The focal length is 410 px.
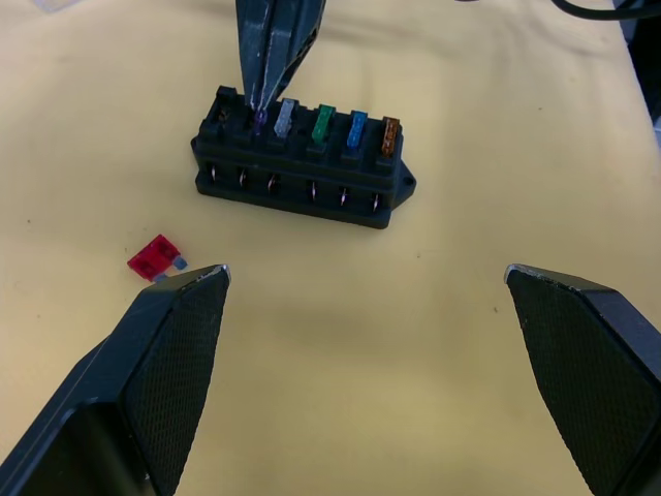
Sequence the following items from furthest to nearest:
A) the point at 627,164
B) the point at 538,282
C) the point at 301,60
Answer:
the point at 627,164
the point at 301,60
the point at 538,282

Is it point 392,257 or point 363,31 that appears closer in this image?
point 392,257

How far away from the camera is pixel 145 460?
61 millimetres

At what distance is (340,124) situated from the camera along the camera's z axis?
0.190 m

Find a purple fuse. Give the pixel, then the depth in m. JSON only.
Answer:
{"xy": [258, 122], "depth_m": 0.183}

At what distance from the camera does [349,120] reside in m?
0.190

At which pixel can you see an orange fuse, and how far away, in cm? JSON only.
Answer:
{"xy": [388, 135], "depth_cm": 18.2}

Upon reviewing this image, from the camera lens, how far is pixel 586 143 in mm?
237

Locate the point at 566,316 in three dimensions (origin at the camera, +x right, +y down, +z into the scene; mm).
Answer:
(46, 13, 78)

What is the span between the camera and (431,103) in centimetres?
24.2

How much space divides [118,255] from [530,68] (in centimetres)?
27.3

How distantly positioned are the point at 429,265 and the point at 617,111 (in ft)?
0.590

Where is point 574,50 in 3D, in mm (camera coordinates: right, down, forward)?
(173, -139, 282)

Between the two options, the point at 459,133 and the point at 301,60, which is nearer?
the point at 301,60

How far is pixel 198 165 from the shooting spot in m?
0.193

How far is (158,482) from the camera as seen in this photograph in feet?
0.211

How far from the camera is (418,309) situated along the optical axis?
0.568 ft

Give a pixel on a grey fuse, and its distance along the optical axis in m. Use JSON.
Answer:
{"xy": [287, 116], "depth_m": 0.183}

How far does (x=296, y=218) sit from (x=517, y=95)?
167mm

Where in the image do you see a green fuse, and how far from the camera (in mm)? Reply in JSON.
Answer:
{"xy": [323, 122], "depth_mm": 182}

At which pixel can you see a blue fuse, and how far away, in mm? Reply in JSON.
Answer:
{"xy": [356, 126], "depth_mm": 183}

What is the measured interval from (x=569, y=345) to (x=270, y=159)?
0.139m
